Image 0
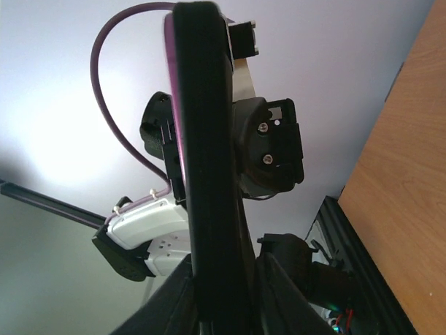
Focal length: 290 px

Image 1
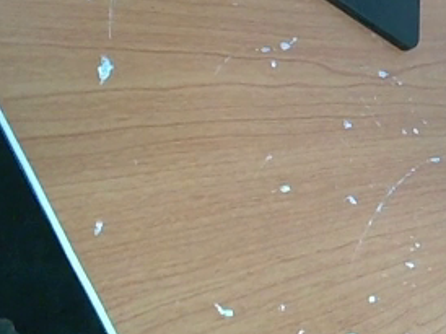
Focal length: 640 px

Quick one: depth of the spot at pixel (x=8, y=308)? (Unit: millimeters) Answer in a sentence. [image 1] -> Relative to the camera, the spot at pixel (x=8, y=308) sits at a depth of 235 millimetres.
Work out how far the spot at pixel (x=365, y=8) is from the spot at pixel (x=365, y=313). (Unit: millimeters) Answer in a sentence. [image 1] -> Measured point to point, the spot at pixel (x=365, y=8) and the spot at pixel (x=365, y=313) are 192 millimetres apart.
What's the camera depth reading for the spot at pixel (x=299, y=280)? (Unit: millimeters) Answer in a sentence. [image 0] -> The spot at pixel (x=299, y=280) is at a depth of 395 millimetres.
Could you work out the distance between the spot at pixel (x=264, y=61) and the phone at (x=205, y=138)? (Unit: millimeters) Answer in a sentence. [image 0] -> Measured point to point, the spot at pixel (x=264, y=61) and the phone at (x=205, y=138) are 629 millimetres apart.
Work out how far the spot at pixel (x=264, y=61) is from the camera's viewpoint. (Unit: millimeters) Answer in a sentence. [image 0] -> Along the camera's viewing axis, the spot at pixel (x=264, y=61) is 644 millimetres out.
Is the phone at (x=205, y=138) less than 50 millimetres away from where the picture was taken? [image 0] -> No
